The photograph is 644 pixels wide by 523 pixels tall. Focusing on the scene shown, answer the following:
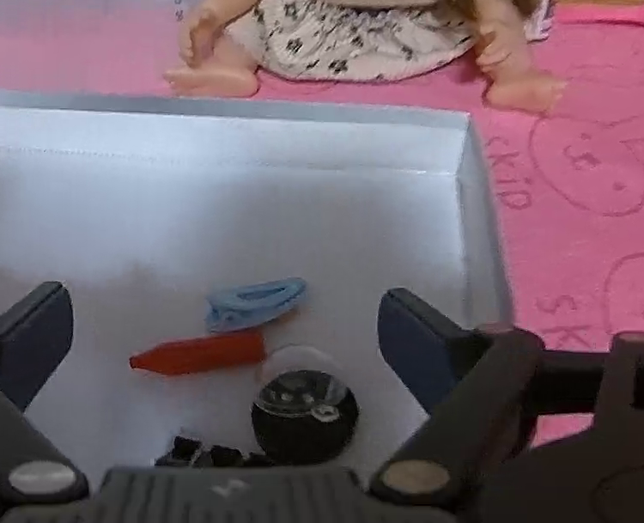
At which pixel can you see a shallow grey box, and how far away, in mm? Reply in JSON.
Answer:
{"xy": [205, 118], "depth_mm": 282}

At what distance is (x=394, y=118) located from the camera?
0.902 feet

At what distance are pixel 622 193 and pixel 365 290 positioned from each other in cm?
14.2

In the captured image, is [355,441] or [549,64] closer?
[355,441]

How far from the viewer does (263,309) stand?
22.5cm

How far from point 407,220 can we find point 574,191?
87 millimetres

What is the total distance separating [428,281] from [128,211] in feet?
0.43

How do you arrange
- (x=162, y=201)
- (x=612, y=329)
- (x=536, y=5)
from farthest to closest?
1. (x=536, y=5)
2. (x=162, y=201)
3. (x=612, y=329)

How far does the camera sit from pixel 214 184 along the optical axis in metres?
0.28

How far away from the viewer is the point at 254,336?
21.8cm

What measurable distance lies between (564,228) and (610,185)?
0.04m

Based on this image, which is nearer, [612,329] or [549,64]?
[612,329]

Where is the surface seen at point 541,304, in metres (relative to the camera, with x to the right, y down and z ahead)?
(0.086, 0.019, 0.242)

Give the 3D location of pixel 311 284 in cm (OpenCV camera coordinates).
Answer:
(-0.4, 0.9, 24.4)

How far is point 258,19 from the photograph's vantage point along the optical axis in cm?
35.0

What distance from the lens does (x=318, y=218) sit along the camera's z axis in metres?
0.27

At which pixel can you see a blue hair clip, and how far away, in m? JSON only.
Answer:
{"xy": [257, 302], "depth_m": 0.225}

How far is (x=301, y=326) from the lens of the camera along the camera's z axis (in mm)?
232

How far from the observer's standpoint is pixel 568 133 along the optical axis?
1.036ft
